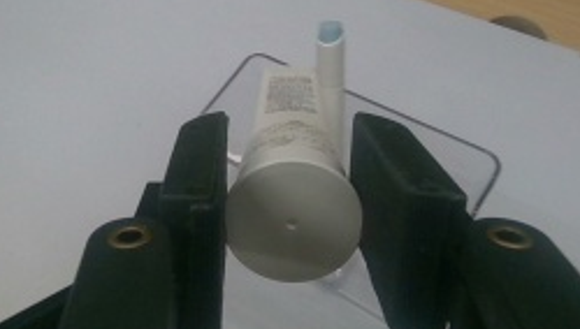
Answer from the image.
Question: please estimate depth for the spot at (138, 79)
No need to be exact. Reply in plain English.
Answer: The spot at (138, 79) sits about 378 millimetres away.

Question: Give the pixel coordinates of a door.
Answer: I don't see the door anywhere in the frame.

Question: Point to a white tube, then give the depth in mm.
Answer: (291, 193), 88 millimetres

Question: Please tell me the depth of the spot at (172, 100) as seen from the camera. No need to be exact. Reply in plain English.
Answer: 367 millimetres, roughly.

